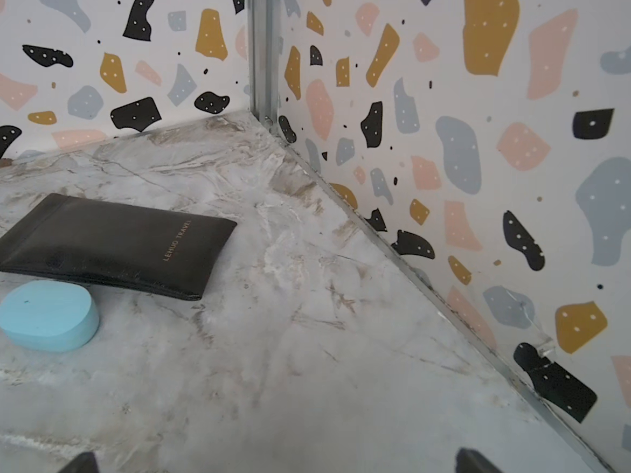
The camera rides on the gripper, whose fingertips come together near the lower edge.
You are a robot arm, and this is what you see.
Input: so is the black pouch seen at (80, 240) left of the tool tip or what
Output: yep
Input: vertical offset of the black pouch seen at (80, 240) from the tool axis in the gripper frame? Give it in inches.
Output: 0.8 down
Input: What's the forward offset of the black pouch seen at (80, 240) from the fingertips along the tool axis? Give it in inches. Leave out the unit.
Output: 7.5
